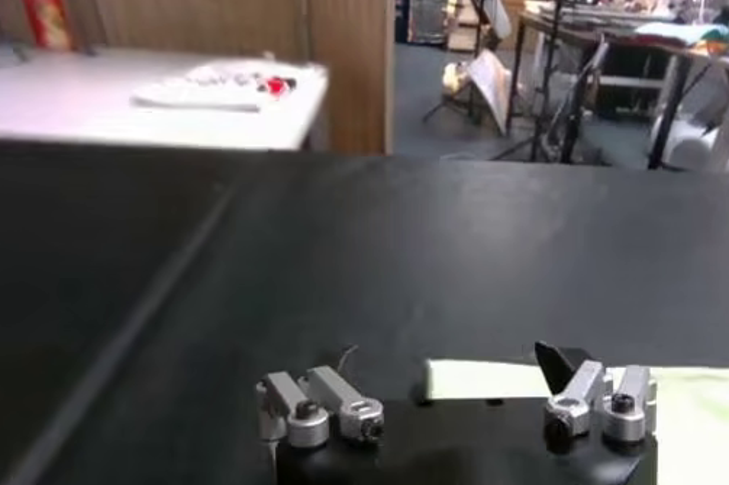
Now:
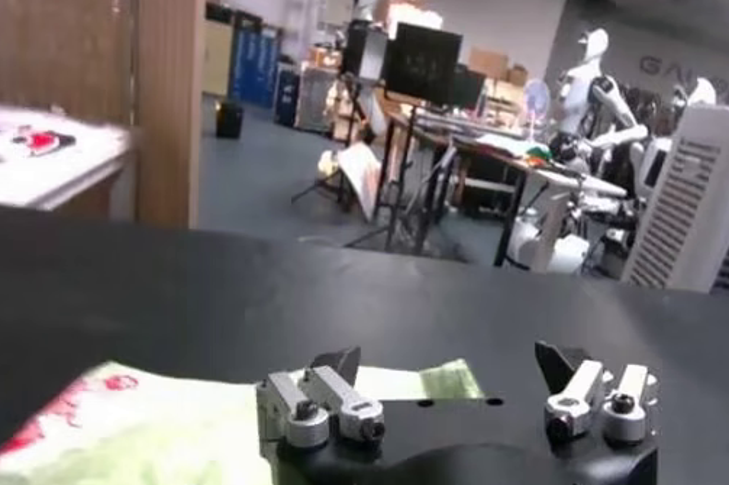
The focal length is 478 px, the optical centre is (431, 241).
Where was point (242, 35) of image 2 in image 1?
out of view
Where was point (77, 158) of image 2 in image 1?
[302, 99]
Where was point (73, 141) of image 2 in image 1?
[295, 83]
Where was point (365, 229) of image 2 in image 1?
[503, 142]
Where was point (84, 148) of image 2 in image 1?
[303, 89]
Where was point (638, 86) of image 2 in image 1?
out of view
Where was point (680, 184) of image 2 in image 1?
out of view
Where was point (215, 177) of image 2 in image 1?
hidden
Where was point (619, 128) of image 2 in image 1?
out of view
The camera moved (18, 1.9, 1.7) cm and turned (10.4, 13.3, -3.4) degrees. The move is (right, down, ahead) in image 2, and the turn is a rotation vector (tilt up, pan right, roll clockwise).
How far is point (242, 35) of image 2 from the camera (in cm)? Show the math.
Match in image 1: out of view, so can't triangulate
Depth by eye ≈ 656.1 cm
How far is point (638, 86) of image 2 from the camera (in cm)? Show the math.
Match in image 1: out of view, so can't triangulate
Depth by eye ≈ 658.9 cm
